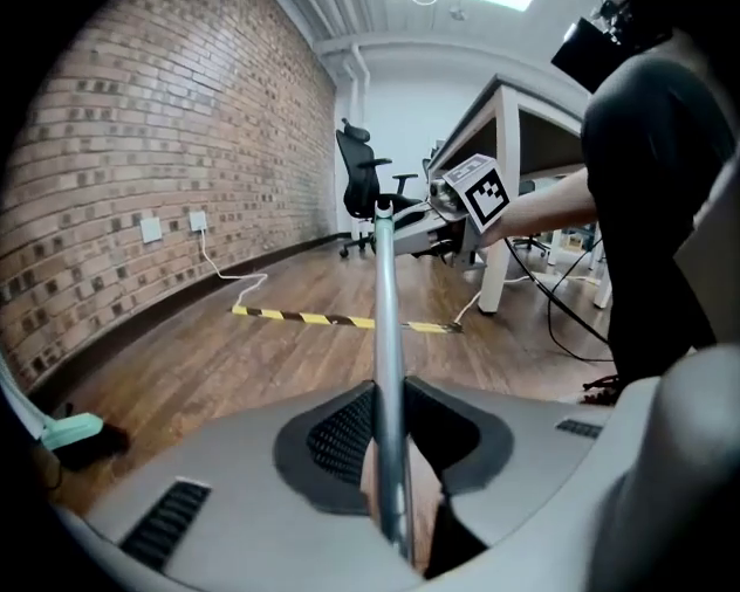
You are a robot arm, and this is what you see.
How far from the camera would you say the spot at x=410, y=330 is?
477 mm
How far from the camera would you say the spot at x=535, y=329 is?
424 mm
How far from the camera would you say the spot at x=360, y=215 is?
1314 mm
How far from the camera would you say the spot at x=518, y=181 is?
331 mm
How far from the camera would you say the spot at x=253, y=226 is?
1006 mm
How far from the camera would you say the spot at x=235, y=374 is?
325 mm
